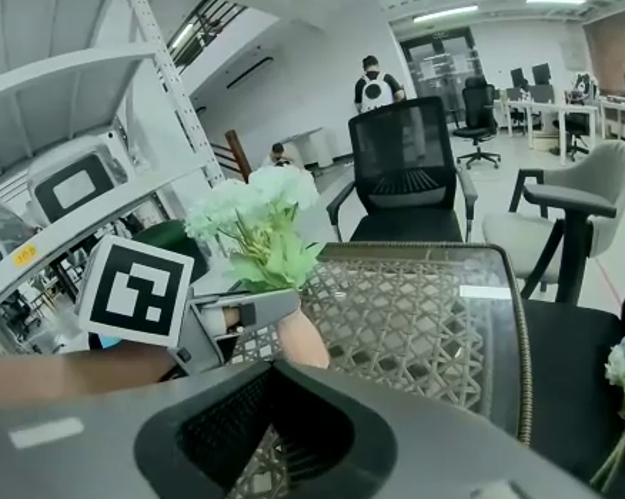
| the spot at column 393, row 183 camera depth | 41 inches |
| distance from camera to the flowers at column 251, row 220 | 8 inches |
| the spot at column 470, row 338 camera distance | 11 inches |
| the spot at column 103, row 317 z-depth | 3 inches |
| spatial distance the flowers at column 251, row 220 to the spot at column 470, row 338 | 13 inches |
